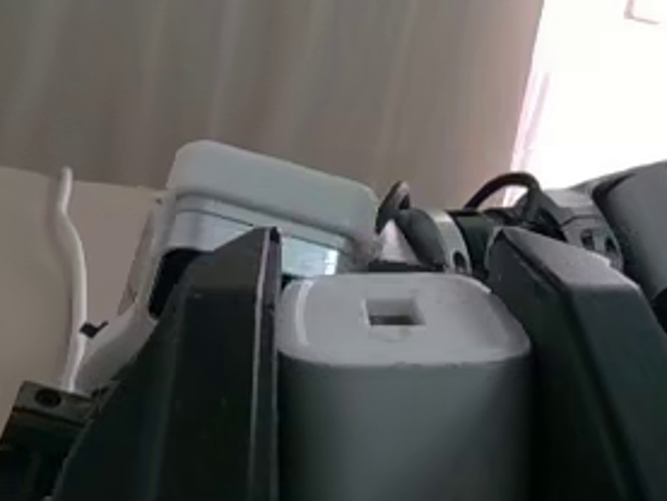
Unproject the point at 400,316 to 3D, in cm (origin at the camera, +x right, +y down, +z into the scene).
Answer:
(0.6, 0.6, 8.7)

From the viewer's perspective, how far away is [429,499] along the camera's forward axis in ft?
0.256

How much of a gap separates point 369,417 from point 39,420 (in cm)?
15.1

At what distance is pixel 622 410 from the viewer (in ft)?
0.218

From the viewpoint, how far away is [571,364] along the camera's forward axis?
0.237 feet

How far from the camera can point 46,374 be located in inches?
16.08

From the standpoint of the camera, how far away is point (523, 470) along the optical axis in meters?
0.079

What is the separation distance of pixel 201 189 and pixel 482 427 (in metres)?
0.113

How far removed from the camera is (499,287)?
0.295ft

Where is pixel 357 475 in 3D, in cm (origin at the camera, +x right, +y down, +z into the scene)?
(0.2, 1.8, 7.7)

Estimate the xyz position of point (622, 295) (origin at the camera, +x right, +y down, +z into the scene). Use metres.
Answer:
(0.023, 0.004, 0.078)

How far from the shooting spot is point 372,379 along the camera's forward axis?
75 millimetres

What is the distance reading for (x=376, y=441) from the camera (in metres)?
0.076

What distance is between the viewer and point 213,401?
68 millimetres
